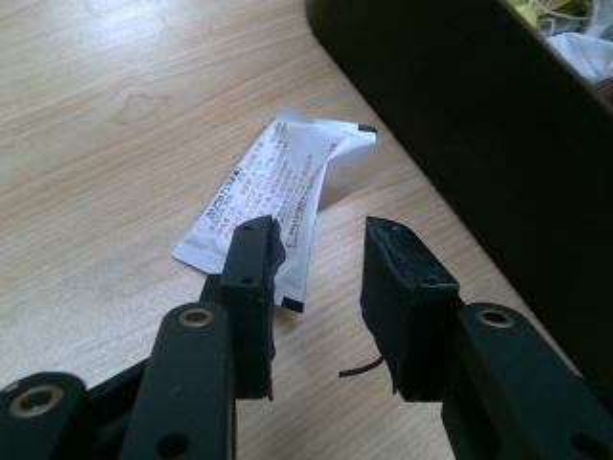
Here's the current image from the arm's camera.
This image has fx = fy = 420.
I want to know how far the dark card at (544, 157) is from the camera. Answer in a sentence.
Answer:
I can't spot any dark card.
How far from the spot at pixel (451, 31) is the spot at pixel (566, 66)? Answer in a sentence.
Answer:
That's roughly 3.4 centimetres.
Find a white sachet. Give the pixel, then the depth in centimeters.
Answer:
(276, 196), 12.9 centimetres
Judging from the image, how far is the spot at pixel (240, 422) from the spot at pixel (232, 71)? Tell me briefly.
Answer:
Close to 12.5 centimetres.
